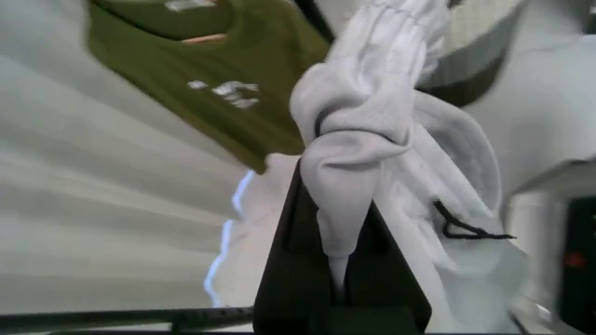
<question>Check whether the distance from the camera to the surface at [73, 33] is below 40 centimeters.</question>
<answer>No.</answer>
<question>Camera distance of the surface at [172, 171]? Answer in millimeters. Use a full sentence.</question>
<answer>The surface at [172, 171] is at a depth of 1180 millimeters.</answer>
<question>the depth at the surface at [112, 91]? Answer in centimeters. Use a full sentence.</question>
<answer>Relative to the camera, the surface at [112, 91] sits at a depth of 96.8 centimeters.</answer>
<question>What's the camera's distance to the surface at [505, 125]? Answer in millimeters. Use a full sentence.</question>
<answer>The estimated depth of the surface at [505, 125] from the camera is 1031 millimeters.</answer>
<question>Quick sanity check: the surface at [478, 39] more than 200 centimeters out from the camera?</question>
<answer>No.</answer>
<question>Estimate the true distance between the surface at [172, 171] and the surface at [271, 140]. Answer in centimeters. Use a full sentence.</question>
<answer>A straight line from the surface at [172, 171] to the surface at [271, 140] would be 64.8 centimeters long.</answer>
